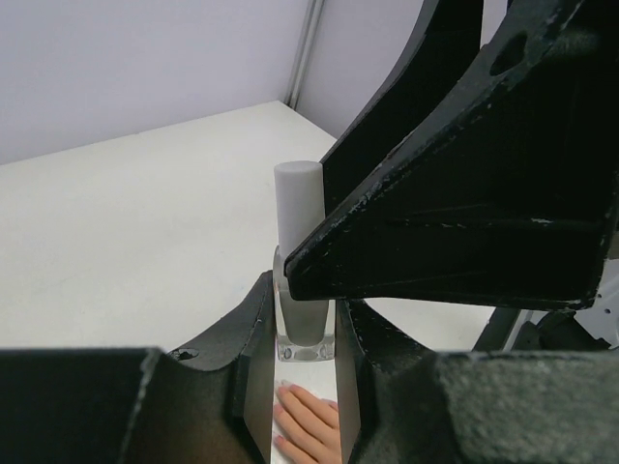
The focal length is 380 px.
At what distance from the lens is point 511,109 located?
0.08 metres

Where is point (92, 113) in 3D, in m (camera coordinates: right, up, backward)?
(-0.370, 0.210, -0.634)

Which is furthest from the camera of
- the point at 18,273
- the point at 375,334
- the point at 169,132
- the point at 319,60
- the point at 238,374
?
the point at 319,60

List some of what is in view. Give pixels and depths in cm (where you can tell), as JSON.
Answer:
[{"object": "small clear bottle", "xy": [304, 311]}, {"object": "white cap", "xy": [297, 198], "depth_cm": 11.3}]

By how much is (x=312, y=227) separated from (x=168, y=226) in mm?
511

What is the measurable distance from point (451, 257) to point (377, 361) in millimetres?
45

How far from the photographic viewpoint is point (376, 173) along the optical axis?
9.9 centimetres

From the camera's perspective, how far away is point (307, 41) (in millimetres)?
906

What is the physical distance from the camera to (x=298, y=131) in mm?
896

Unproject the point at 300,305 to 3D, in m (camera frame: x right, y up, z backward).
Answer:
(-0.004, -0.022, -0.122)

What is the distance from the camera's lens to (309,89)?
3.207 feet

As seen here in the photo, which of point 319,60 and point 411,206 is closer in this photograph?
point 411,206

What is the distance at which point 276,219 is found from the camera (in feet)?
2.16

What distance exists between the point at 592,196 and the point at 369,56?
0.85 m

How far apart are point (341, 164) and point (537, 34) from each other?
79 millimetres

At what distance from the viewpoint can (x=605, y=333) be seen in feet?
1.43

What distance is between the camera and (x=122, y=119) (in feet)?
2.24
